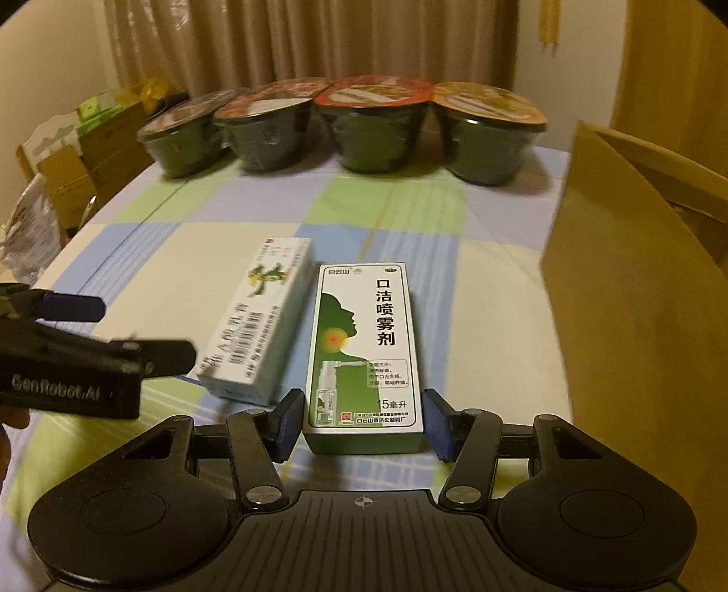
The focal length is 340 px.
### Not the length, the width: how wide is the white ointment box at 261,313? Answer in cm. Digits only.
4.7

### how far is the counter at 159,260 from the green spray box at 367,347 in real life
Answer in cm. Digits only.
25.1

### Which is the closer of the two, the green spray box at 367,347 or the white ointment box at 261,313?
green spray box

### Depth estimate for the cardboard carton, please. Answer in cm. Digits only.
11.0

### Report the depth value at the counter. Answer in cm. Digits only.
29.0

